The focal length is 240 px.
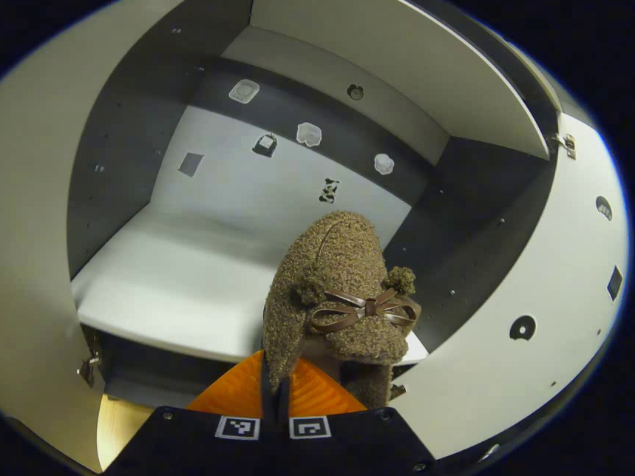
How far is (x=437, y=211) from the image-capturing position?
430mm

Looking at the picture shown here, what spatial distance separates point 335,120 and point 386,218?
0.821 ft

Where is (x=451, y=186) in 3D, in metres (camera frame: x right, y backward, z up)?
(0.275, -0.415, 0.118)

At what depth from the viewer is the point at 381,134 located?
15.54 inches

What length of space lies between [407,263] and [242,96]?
0.451 m

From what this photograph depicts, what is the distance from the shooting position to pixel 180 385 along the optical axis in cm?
22.5

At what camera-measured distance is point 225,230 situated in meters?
0.374

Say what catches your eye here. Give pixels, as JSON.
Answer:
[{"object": "pale yellow wood-grain floor", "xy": [117, 437]}]

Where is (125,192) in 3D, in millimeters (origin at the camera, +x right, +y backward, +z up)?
(-213, -198, 64)

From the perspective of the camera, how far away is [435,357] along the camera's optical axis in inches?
12.39

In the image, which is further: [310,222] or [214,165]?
[310,222]

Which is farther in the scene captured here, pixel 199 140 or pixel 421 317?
pixel 421 317

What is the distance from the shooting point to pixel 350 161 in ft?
1.333

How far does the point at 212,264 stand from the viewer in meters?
0.270

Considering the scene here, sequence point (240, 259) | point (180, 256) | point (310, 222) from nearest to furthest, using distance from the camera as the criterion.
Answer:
point (180, 256) → point (240, 259) → point (310, 222)

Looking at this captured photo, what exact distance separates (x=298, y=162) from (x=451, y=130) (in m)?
0.365

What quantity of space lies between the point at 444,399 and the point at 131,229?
1.790 feet

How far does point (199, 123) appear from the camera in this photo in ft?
0.951
